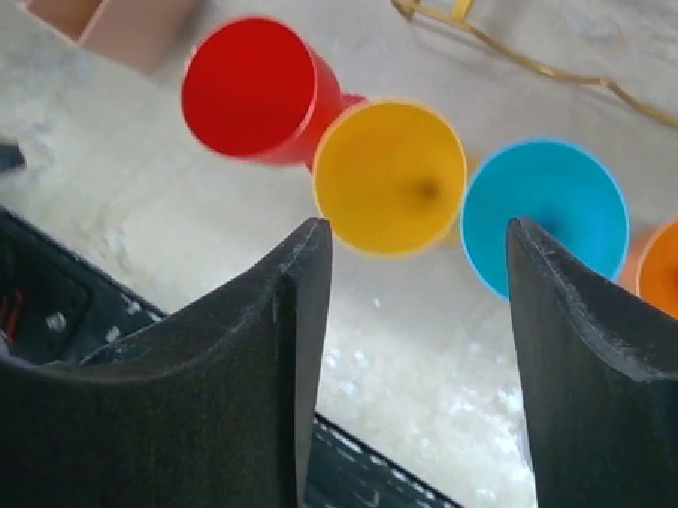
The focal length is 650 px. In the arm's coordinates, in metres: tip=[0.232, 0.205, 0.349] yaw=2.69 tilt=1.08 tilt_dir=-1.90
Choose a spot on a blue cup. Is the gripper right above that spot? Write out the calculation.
Blue cup: at (542, 181)
Going straight down, the gripper lands at: (529, 258)
Error right in the image ≈ 0.017 m
Error up in the image ≈ 0.040 m
Image right, in the arm's axes = (cos(yaw), sin(yaw)) = (cos(2.69), sin(2.69)) = (-0.900, 0.436)
Image up, in the arm's axes = (-sin(yaw), cos(yaw)) = (-0.436, -0.900)
Move = error right × image right + error up × image up = 0.017 × (-0.900, 0.436) + 0.040 × (-0.436, -0.900) = (-0.033, -0.029) m
Goal = tip + move = (0.232, 0.205) + (-0.033, -0.029) = (0.199, 0.176) m
Distance to move = √((-0.033)² + (-0.029)²) = 0.044 m
Lined up (within 0.02 m)? 0.044 ≥ 0.02, so no
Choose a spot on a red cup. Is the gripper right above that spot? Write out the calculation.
Red cup: at (262, 96)
Going straight down, the gripper lands at: (529, 258)
Error right in the image ≈ -0.162 m
Error up in the image ≈ 0.104 m
Image right, in the arm's axes = (cos(yaw), sin(yaw)) = (cos(2.69), sin(2.69)) = (-0.900, 0.436)
Image up, in the arm's axes = (-sin(yaw), cos(yaw)) = (-0.436, -0.900)
Move = error right × image right + error up × image up = -0.162 × (-0.900, 0.436) + 0.104 × (-0.436, -0.900) = (0.100, -0.164) m
Goal = tip + move = (0.232, 0.205) + (0.100, -0.164) = (0.332, 0.041) m
Distance to move = √(0.100² + (-0.164)²) = 0.192 m
Lined up (within 0.02 m)? 0.192 ≥ 0.02, so no
